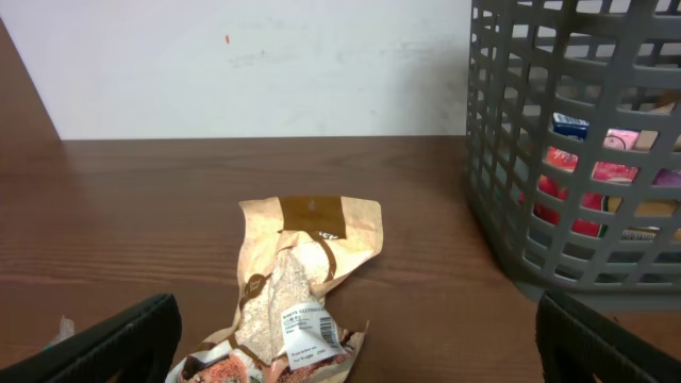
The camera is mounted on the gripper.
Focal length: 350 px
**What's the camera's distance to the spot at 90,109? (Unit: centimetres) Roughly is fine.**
62 centimetres

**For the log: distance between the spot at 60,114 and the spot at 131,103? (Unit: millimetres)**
145 millimetres

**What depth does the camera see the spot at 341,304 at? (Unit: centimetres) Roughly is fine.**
31 centimetres

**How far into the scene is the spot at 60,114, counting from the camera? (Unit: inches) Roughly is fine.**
25 inches

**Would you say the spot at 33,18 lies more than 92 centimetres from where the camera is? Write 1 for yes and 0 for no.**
0

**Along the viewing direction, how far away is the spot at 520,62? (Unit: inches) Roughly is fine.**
10 inches

